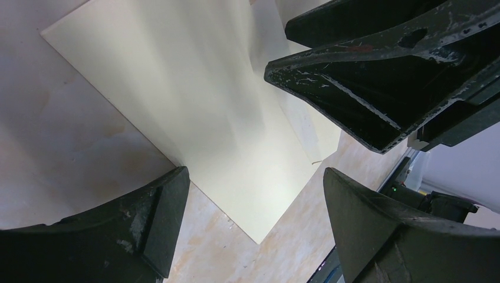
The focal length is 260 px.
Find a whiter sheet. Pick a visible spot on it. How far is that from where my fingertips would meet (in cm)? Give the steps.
Where the fingertips would meet: at (254, 174), depth ≈ 14.9 cm
Whiter sheet: at (164, 53), depth ≈ 12.1 cm
Forward = object depth − fingertip depth = 12.1 − 14.9 = -2.8 cm
Right of the fingertips ≈ -4.3 cm
Down from the fingertips ≈ -6.1 cm
Distance = √(forward² + right² + down²) = √((-2.8)² + (-4.3)² + (-6.1)²) = 8.0 cm
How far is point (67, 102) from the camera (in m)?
0.102
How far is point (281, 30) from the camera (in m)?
0.168
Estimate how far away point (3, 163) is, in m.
0.095
